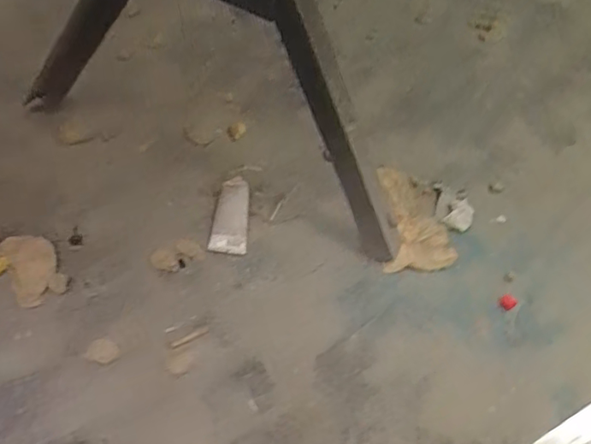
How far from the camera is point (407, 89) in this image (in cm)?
113.3

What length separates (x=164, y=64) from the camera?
1.266 m

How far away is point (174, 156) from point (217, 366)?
367mm

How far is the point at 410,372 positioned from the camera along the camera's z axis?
72.9 cm

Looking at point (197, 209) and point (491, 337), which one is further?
point (197, 209)

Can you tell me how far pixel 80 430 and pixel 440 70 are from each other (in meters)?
0.922

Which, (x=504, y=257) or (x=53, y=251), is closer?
(x=53, y=251)

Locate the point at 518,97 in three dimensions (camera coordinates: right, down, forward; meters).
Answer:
(0.430, -0.239, 1.118)

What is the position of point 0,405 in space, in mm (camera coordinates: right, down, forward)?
(-328, 205, 641)

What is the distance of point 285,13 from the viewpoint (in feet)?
2.170

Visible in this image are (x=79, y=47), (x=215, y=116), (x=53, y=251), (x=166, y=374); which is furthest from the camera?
(x=215, y=116)

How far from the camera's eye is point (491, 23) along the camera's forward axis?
1285 mm

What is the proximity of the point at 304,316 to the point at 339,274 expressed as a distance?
0.085m

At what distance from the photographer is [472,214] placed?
2.985 feet

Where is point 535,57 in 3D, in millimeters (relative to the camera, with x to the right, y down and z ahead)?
(502, -343, 1211)

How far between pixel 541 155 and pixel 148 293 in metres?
0.709

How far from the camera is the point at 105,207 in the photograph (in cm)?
84.9

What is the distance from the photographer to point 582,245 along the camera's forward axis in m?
0.896

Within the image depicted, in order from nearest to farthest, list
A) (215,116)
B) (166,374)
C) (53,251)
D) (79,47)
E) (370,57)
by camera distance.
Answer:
(166,374) → (53,251) → (79,47) → (215,116) → (370,57)

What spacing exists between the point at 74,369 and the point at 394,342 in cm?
39.4

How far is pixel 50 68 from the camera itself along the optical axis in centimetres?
91.3

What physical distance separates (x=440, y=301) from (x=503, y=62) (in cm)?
63.8

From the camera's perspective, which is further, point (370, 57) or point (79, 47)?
point (370, 57)
